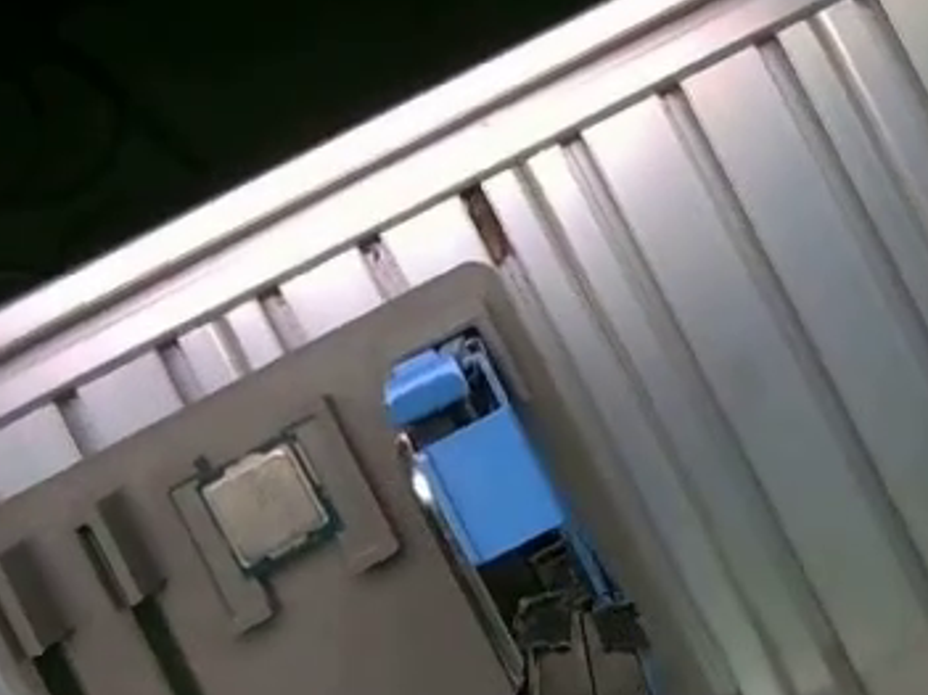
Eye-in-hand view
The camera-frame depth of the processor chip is 0.344m.
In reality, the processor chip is 0.033m wide.
